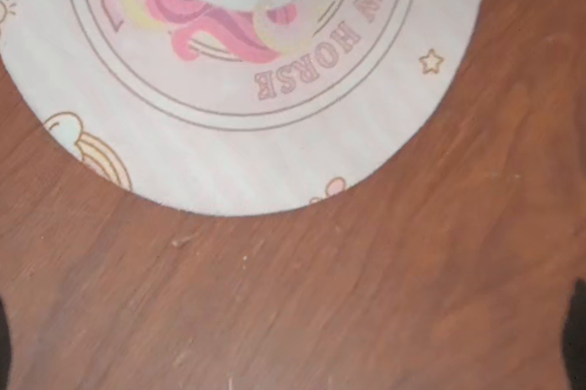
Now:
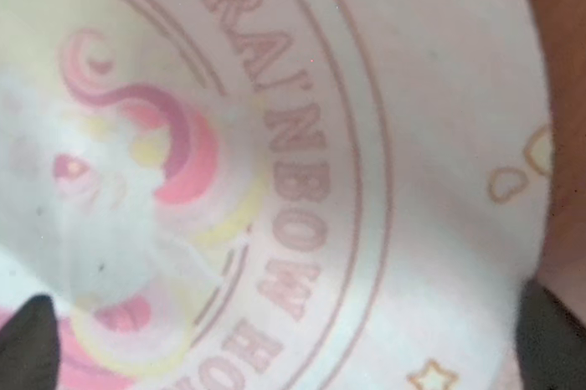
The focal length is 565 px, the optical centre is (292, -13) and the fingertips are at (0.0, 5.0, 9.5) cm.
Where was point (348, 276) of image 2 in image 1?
[397, 0]
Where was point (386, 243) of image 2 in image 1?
out of view
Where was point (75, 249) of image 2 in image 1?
out of view
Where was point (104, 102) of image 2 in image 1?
out of view
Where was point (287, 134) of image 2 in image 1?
out of view
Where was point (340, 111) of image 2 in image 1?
out of view
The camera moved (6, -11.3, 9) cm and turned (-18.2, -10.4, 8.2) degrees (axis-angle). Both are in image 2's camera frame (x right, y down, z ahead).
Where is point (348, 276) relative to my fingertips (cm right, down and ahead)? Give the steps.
Same point in image 1: (397, 0)
Lens distortion: small
Without the rotation = (397, 0) rotated by (18.2, 10.4, -8.2) degrees = (504, -214)
Disparity in y = -214 - 276 = -490 px
Pixels from centre = -214 - (-13) = -201 px
Depth = (focal length × move down - pixels from centre × move ahead) / disparity = (565 × (-11.3) - (-201) × 9) / (-490) = (-6384.5 - (-1809)) / (-490) = -4575.5 / (-490) = 9.3 cm
Right of the camera ≈ 0.9 cm
Down from the camera ≈ 4.5 cm
Offset = (right, down, depth) - fingertips = (0.9, 4.5, 9.3) - (0.0, 5.0, 9.5) = (0.9, -0.5, -0.2) cm
If I closed now, would that point be between the fingertips? yes
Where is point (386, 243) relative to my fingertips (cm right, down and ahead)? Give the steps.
Same point in image 1: out of view, so can't triangulate
Depth ≈ 9.4 cm
Right of the camera ≈ 1.6 cm
Down from the camera ≈ 4.0 cm
Offset = (right, down, depth) - fingertips = (1.6, 4.0, 9.4) - (0.0, 5.0, 9.5) = (1.6, -1.0, -0.1) cm
If I closed now, would that point be between the fingertips? maybe
